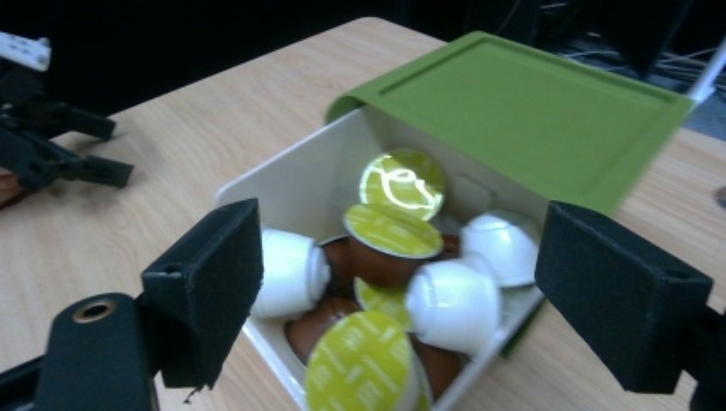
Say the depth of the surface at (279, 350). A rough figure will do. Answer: about 0.19 metres
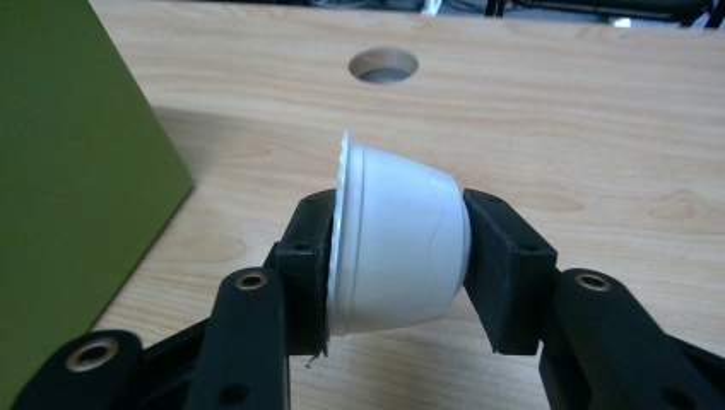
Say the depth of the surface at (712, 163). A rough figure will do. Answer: about 0.19 metres
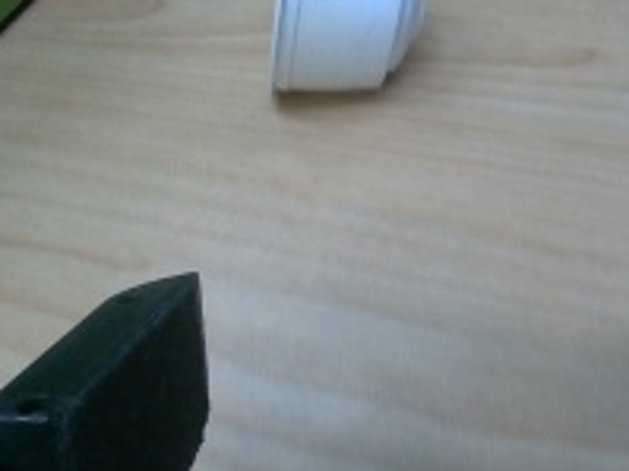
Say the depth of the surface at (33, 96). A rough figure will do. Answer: about 0.21 metres
